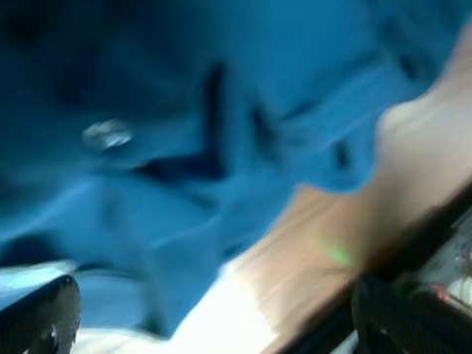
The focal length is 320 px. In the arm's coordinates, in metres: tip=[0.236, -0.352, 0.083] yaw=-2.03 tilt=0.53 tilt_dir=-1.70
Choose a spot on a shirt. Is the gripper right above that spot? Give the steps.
Shirt: at (139, 147)
Going straight down, the gripper lands at: (147, 222)
Error right in the picture ≈ -0.003 m
Error up in the picture ≈ 0.034 m
Picture right, in the arm's axes = (cos(yaw), sin(yaw)) = (cos(-2.03), sin(-2.03)) = (-0.443, -0.896)
Picture up, in the arm's axes = (-sin(yaw), cos(yaw)) = (0.896, -0.443)
Move = error right × picture right + error up × picture up = -0.003 × (-0.443, -0.896) + 0.034 × (0.896, -0.443) = (0.032, -0.012) m
New position = tip + move = (0.236, -0.352) + (0.032, -0.012) = (0.268, -0.364) m
Length of the move = √(0.032² + (-0.012)²) = 0.034 m
Lined up (within 0.02 m)? 0.034 ≥ 0.02, so no
